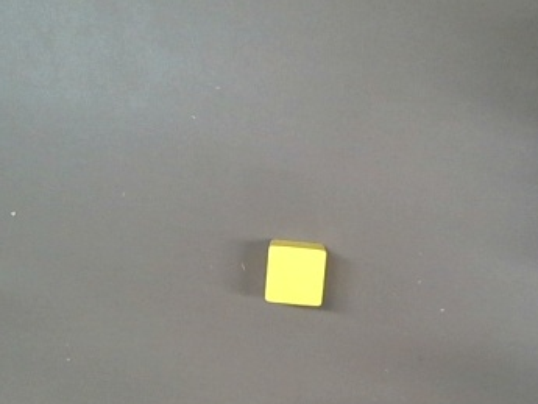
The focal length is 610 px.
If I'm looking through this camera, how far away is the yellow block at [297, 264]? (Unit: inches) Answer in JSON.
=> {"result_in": 20.3}
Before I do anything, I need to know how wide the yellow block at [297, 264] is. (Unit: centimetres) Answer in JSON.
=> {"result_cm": 4.9}
